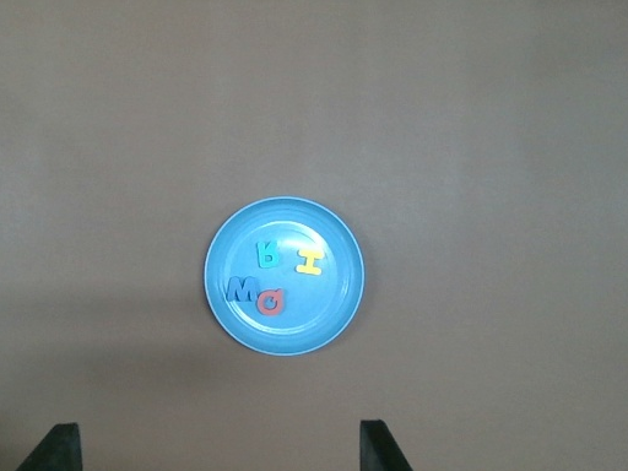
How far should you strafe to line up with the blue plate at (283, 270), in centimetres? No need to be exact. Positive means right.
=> 5
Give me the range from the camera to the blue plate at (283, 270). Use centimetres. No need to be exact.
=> 61
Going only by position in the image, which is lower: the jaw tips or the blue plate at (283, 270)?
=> the jaw tips
